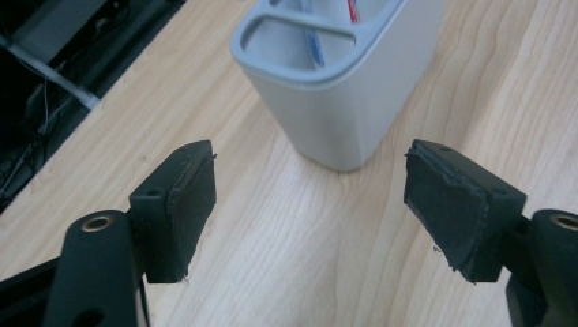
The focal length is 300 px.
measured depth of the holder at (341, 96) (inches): 5.6
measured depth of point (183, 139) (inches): 11.8
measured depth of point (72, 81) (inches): 62.6
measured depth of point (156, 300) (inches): 9.1
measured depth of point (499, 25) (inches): 9.7
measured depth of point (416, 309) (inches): 7.0
